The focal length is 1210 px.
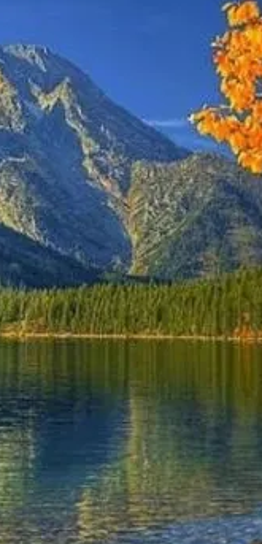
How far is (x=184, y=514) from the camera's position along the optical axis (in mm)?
57984

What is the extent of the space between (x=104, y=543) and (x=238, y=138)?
40.2 m

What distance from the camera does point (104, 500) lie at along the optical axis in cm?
6275

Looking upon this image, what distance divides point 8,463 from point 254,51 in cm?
6750

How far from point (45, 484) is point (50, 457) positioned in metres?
11.8

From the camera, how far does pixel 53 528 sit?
55005 millimetres

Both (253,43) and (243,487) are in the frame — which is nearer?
(253,43)

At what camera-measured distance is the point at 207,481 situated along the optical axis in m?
68.3

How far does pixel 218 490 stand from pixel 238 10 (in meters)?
54.1

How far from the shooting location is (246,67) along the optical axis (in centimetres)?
1296

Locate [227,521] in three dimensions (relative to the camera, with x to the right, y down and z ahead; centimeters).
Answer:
(442, 1125, 5625)

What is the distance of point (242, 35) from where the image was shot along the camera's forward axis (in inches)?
518

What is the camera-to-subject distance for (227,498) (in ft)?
206

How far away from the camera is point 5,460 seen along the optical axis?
79776 millimetres

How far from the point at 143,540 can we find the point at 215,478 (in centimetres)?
1873

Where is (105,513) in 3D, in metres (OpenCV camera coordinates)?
(-1.18, 11.41, 59.16)

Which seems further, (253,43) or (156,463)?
(156,463)

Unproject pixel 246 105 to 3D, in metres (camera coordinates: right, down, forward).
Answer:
(1.26, -1.81, 13.01)

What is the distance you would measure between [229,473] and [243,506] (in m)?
11.2

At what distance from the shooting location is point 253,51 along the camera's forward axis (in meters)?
13.0

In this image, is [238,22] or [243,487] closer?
[238,22]
